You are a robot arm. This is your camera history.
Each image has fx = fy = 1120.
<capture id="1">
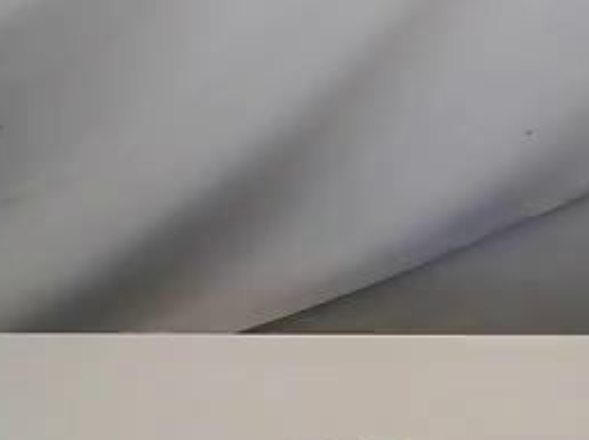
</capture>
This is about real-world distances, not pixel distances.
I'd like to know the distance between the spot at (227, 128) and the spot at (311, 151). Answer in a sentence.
Measured point to point, the spot at (227, 128) and the spot at (311, 151) are 2.8 inches apart.
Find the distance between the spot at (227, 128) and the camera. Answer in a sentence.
Seen from the camera, the spot at (227, 128) lies at a depth of 36.7 inches.
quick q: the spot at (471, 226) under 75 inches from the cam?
Yes.
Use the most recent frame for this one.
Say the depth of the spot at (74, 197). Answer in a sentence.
Looking through the camera, the spot at (74, 197) is about 37.3 inches away.
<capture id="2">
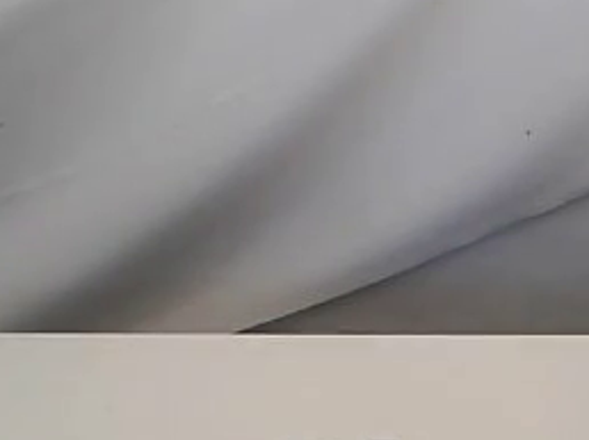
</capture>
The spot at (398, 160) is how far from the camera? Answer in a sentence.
The picture puts the spot at (398, 160) at a depth of 37.0 inches.
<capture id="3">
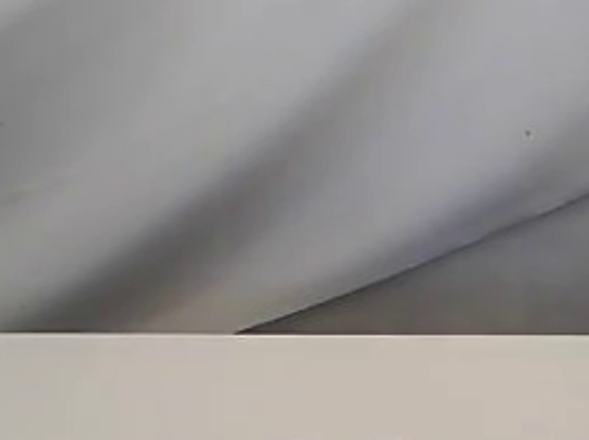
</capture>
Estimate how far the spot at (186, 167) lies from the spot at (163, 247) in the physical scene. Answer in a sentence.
The distance separating the spot at (163, 247) and the spot at (186, 167) is roughly 2.9 inches.
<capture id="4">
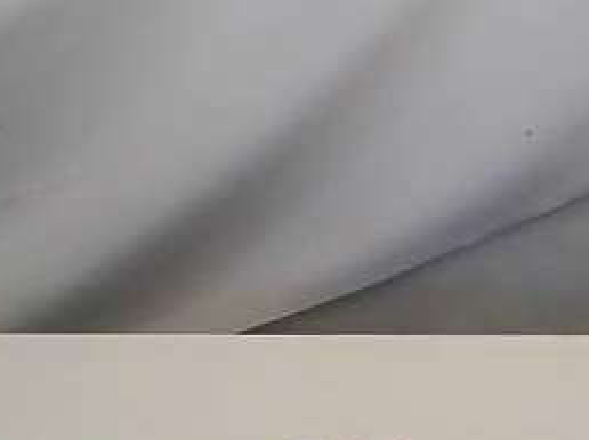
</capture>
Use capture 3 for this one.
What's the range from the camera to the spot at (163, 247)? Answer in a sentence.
The spot at (163, 247) has a depth from the camera of 37.9 inches.
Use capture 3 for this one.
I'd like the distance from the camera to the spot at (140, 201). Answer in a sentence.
The spot at (140, 201) is at a depth of 37.4 inches.
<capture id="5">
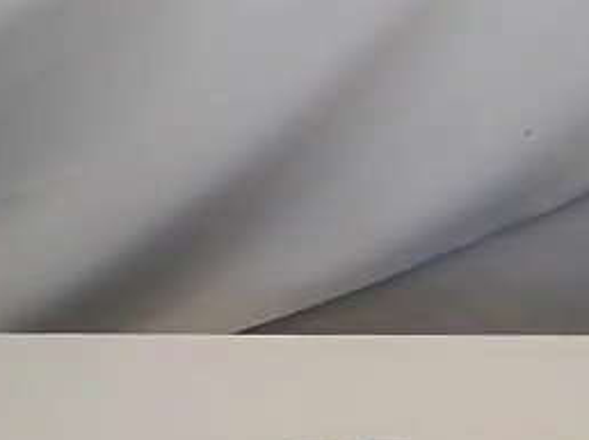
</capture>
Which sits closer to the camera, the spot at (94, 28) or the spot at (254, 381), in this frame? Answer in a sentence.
In the comparison between the spot at (94, 28) and the spot at (254, 381), the closer to the camera is the spot at (254, 381).
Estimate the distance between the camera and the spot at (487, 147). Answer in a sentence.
The distance from the camera to the spot at (487, 147) is 36.9 inches.
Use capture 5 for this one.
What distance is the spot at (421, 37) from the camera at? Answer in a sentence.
The camera is separated from the spot at (421, 37) by 35.9 inches.
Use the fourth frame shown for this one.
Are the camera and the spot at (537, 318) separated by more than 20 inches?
Yes.
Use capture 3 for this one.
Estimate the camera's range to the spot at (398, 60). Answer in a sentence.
The range from the camera to the spot at (398, 60) is 36.0 inches.
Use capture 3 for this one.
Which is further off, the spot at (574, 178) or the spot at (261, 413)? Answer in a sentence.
Comparing the spot at (261, 413) and the spot at (574, 178), the more distant object is the spot at (574, 178).
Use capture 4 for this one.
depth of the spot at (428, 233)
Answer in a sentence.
The camera is separated from the spot at (428, 233) by 37.9 inches.
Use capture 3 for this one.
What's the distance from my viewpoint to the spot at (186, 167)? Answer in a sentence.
The distance between the lens and the spot at (186, 167) is 37.0 inches.
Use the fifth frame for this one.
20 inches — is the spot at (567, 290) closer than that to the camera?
No.
